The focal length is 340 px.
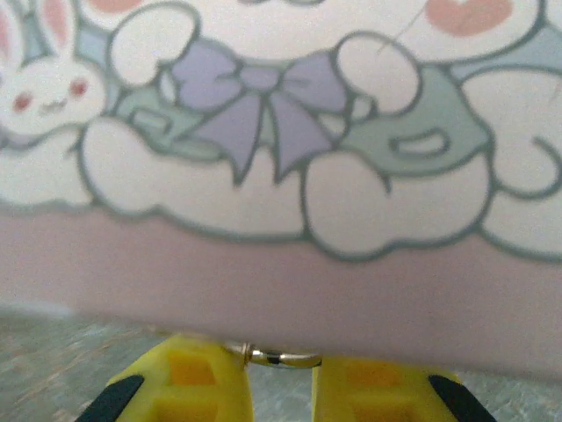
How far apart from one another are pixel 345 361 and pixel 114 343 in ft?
0.357

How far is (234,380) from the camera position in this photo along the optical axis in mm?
62

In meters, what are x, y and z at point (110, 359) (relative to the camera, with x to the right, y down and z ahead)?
(-0.070, 0.061, 0.137)

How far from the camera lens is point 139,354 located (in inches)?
5.35

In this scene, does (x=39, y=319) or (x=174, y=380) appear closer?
(x=174, y=380)

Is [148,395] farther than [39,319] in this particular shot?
No

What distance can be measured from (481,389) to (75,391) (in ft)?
0.515

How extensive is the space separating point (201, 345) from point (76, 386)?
10.1 centimetres

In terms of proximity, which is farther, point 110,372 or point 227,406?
point 110,372

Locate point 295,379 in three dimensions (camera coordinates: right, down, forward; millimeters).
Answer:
(4, 65, 130)

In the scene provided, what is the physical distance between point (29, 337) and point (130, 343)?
0.144 feet

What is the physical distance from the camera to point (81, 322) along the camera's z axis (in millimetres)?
138

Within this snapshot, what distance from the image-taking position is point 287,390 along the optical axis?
130 mm

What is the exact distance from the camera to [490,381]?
0.407 ft

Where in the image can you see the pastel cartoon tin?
(282, 176)

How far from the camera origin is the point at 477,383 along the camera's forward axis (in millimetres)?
124

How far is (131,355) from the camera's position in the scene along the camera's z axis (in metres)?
0.136

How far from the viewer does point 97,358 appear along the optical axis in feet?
0.450
